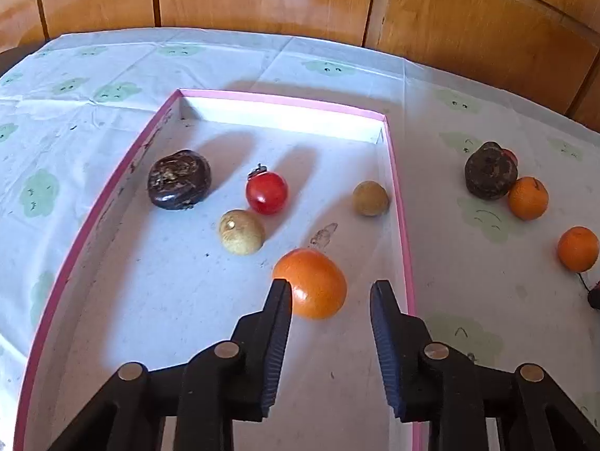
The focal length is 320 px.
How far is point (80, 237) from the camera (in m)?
0.146
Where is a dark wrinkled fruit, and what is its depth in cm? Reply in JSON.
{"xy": [179, 179], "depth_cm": 19.2}
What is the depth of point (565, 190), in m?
0.304
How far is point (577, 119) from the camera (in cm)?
45.9
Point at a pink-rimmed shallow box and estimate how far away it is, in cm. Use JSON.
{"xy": [366, 249], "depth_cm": 20.9}
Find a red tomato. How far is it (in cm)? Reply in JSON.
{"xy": [267, 193], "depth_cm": 20.1}
